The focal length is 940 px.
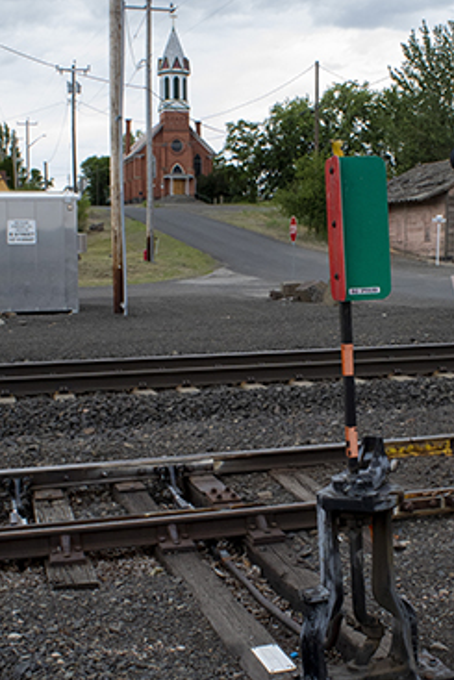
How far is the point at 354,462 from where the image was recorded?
3678mm

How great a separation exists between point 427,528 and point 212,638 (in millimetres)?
2009

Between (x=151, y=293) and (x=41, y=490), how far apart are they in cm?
2065

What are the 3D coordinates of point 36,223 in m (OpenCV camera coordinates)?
(-3.77, -2.31, 19.17)

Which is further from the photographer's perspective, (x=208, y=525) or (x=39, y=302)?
(x=39, y=302)

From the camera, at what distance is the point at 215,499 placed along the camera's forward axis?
237 inches

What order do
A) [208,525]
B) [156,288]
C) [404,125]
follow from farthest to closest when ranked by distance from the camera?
1. [404,125]
2. [156,288]
3. [208,525]

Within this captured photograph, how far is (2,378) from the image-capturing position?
10544 millimetres

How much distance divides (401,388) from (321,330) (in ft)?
18.6

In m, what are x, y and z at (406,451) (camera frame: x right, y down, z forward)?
(1.43, 0.88, 7.40)

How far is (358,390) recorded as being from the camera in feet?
32.8

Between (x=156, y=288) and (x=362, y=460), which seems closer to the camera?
(x=362, y=460)

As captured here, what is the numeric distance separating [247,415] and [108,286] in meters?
21.2

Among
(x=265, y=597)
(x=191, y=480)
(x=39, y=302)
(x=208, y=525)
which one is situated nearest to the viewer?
(x=265, y=597)

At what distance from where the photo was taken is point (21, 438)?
8459 mm

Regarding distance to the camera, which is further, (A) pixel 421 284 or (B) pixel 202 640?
(A) pixel 421 284

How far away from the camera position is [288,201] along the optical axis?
2113 inches

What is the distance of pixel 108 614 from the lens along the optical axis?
14.5 feet

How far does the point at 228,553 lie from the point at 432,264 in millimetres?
40317

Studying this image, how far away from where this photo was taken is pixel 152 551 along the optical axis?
532 cm

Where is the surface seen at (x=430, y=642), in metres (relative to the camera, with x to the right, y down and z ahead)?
(0.90, 1.33, 4.06)

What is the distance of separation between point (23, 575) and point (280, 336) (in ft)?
34.0

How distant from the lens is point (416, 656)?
351 cm
